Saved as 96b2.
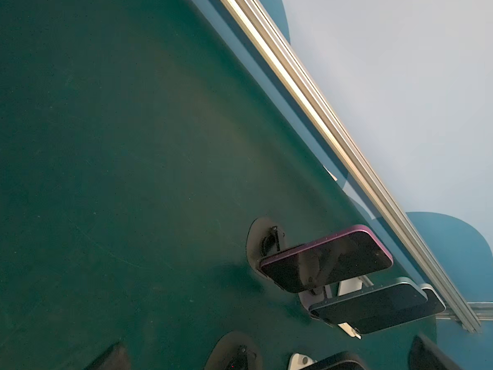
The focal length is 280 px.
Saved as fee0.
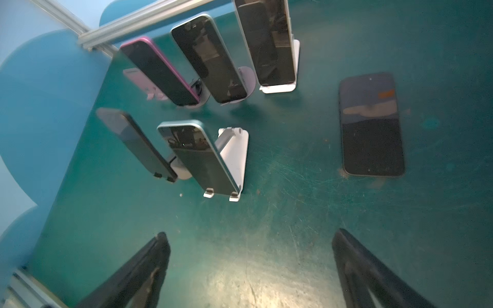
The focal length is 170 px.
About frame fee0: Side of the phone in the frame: right.
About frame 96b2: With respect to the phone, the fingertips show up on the left side of the frame.
